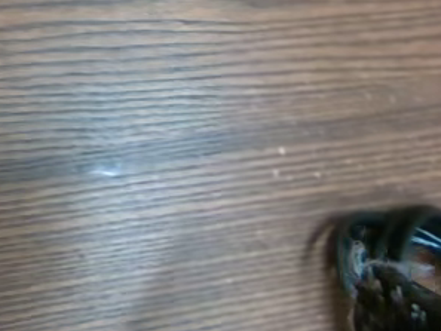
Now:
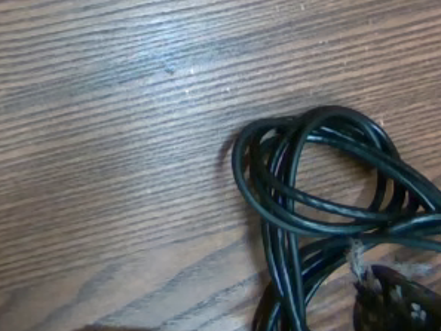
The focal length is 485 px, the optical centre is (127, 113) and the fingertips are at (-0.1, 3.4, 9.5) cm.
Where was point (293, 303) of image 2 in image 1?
out of view
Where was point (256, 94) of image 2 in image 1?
[345, 183]
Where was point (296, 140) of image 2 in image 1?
[400, 238]
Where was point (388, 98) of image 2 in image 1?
out of view
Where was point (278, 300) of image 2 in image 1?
out of view
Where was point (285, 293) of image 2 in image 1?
out of view
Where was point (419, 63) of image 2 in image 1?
out of view
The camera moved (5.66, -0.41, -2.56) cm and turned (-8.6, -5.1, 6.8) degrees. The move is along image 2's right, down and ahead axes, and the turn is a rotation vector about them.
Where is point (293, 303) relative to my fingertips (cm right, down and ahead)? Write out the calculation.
In image 1: out of view, so can't triangulate
Depth ≈ 21.0 cm
Right of the camera = (x − centre x) × depth ÷ focal length = (293 − 127) × 21.0 ÷ 485 = 7.2 cm
Down from the camera = (y − centre y) × depth ÷ focal length = (303 − 113) × 21.0 ÷ 485 = 8.2 cm
Offset = (right, down, depth) − fingertips = (7.2, 8.2, 21.0) − (-0.1, 3.4, 9.5) = (7.3, 4.8, 11.5) cm
Would the fingertips close on that exact spot? no
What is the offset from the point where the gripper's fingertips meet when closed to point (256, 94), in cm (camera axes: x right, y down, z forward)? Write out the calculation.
In image 1: (345, 183)
Lens distortion: small
With the camera's turn undone = (345, 183) rotated by (8.6, 5.1, -6.8) degrees = (400, 81)
Shift in x = 400 − 256 = 144 px
Pixels from centre = 400 − 127 = 273 px
Depth = (focal length × move right − pixels from centre × move ahead) ÷ shift = (485 × 5.66 − 273 × (-2.56)) ÷ 144 = (2745.1 − (-698.88)) ÷ 144 = 3443.98 ÷ 144 = 23.9 cm
Right of the camera = (x − centre x) × depth ÷ focal length = (256 − 127) × 23.9 ÷ 485 = 6.4 cm
Down from the camera = (y − centre y) × depth ÷ focal length = (94 − 113) × 23.9 ÷ 485 = -0.9 cm
Offset = (right, down, depth) − fingertips = (6.4, -0.9, 23.9) − (-0.1, 3.4, 9.5) = (6.5, -4.3, 14.4) cm
Would the fingertips close on that exact spot? no
